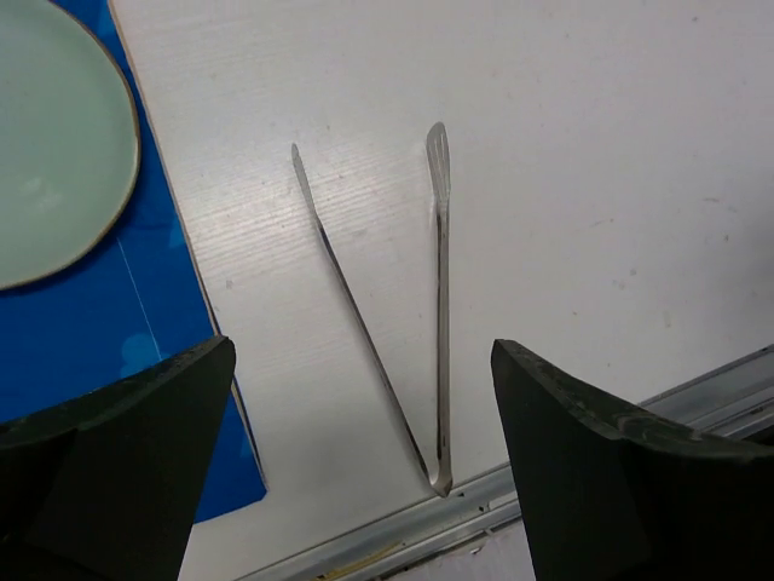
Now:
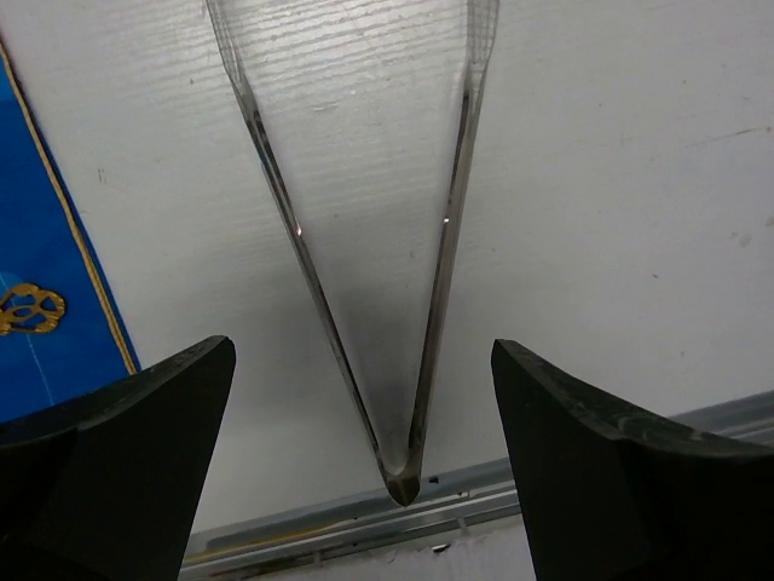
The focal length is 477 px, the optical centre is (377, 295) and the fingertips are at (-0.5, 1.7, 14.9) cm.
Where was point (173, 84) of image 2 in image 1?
[272, 228]
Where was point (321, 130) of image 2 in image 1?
[358, 245]
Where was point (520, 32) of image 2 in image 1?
[462, 184]
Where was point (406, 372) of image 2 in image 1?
[428, 398]
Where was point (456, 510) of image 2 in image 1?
[481, 521]
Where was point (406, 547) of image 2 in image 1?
[450, 556]
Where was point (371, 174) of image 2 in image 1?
[389, 268]
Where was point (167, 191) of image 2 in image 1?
[268, 290]
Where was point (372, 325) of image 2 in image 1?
[403, 366]
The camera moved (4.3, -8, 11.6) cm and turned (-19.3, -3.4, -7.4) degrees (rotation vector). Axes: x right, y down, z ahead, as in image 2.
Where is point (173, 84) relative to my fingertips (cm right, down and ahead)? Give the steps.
Match in image 1: (272, 228)
Lens distortion: small
Corrected for the turn = (272, 228) rotated by (19.3, 3.4, 7.4) degrees = (313, 38)
Parallax in x = 313 - 173 = 140 px
Pixels from centre = 313 - 377 = -64 px
Depth = (focal length * move right - pixels from centre * move ahead) / parallax = (477 * 4.3 - (-64) * 11.6) / 140 = (2051.1 - (-742.4)) / 140 = 2793.5 / 140 = 20.0 cm
Right of the camera = (x - centre x) * depth / focal length = (173 - 377) * 20.0 / 477 = -8.6 cm
Down from the camera = (y - centre y) * depth / focal length = (84 - 295) * 20.0 / 477 = -8.8 cm
From the fingertips = (right, down, depth) - fingertips = (-8.6, -8.8, 20.0) - (-0.5, 1.7, 14.9) = (-8.1, -10.5, 5.1) cm
Between the fingers? no
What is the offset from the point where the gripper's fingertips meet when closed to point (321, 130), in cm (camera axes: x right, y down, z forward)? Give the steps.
Match in image 1: (358, 245)
Lens distortion: small
Corrected for the turn = (358, 245) rotated by (19.3, 3.4, 7.4) degrees = (404, 70)
Parallax in x = 404 - 321 = 83 px
Pixels from centre = 404 - 377 = 27 px
Depth = (focal length * move right - pixels from centre * move ahead) / parallax = (477 * 4.3 - 27 * 11.6) / 83 = (2051.1 - 313.2) / 83 = 1737.9 / 83 = 20.9 cm
Right of the camera = (x - centre x) * depth / focal length = (321 - 377) * 20.9 / 477 = -2.5 cm
Down from the camera = (y - centre y) * depth / focal length = (130 - 295) * 20.9 / 477 = -7.2 cm
From the fingertips = (right, down, depth) - fingertips = (-2.5, -7.2, 20.9) - (-0.5, 1.7, 14.9) = (-2.0, -8.9, 6.0) cm
Between the fingers? no
